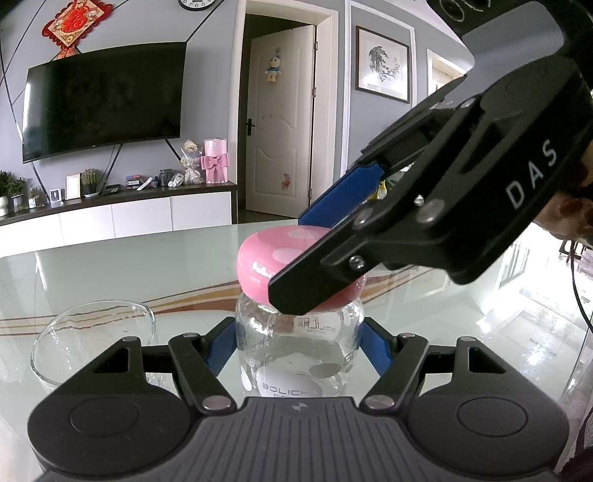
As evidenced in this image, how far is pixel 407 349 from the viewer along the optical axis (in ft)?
0.28

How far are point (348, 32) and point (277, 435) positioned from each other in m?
4.08

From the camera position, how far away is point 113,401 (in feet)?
0.17

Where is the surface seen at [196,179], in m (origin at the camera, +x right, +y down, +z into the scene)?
(-0.835, -0.607, 2.058)

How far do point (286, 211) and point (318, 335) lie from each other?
146.06 inches

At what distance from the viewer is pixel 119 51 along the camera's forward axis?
1590 millimetres

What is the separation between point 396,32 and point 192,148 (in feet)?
11.39

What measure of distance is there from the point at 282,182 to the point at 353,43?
2.25m

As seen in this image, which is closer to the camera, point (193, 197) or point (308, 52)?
point (193, 197)

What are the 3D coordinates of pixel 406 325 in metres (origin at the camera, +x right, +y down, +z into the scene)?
(0.114, 0.076, 0.279)

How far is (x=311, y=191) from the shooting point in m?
3.63

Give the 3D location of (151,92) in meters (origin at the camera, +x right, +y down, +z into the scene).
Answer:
(-1.282, -1.397, 1.820)

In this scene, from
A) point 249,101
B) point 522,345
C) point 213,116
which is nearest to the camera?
point 522,345

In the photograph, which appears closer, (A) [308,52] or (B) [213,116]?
(B) [213,116]

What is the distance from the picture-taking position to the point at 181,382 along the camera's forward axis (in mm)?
69

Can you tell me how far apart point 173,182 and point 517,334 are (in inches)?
84.71

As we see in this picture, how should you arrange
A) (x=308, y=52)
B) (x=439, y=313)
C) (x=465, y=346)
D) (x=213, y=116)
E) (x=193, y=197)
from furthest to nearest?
(x=308, y=52) > (x=213, y=116) > (x=193, y=197) > (x=439, y=313) > (x=465, y=346)

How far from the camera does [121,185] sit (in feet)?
6.26

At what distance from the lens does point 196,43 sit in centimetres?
196.1

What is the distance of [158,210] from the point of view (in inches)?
67.29

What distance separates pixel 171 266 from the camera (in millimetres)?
401

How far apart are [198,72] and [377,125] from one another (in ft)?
8.10

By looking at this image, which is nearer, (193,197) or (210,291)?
(210,291)
